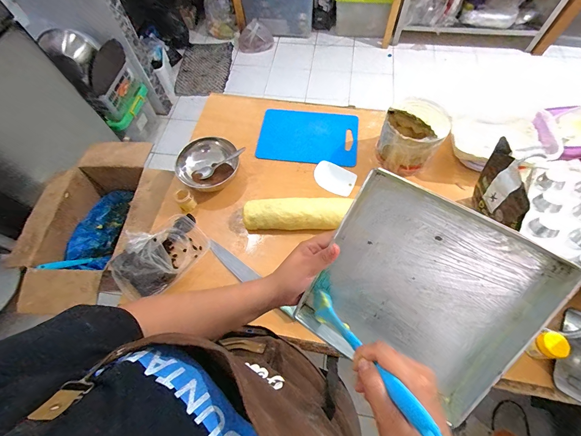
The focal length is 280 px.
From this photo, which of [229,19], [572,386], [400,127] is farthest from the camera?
[229,19]

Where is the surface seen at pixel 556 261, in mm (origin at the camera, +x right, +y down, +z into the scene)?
(287, 47, 306)

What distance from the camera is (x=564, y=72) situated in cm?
194.8

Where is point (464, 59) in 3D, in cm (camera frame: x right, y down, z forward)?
(128.0, -116.0, 207.8)

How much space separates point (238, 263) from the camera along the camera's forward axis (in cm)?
72.1

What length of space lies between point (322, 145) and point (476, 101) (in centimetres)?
205.5

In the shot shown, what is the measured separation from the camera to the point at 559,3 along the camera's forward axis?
1711 millimetres

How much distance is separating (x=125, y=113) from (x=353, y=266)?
5.373 ft

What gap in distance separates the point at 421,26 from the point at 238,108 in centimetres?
176.6

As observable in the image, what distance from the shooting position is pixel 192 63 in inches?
81.83

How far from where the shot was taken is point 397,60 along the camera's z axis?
2.087 metres

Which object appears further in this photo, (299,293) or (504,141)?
(504,141)

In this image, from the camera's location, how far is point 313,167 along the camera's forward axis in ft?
2.717

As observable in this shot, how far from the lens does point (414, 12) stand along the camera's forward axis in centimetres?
188.5

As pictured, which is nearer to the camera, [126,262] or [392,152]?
[126,262]

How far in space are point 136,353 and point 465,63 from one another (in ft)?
8.689

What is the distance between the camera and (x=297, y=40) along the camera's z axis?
2.125m

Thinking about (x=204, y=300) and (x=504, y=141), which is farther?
(x=504, y=141)

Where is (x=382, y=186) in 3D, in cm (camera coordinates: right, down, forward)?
(11.9, -4.1, 36.7)

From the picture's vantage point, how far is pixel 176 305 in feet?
1.242

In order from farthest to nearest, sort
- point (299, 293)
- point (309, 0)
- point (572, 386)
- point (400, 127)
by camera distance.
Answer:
point (309, 0), point (400, 127), point (572, 386), point (299, 293)

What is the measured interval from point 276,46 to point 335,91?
0.575 m

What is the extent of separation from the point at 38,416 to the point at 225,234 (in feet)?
1.848
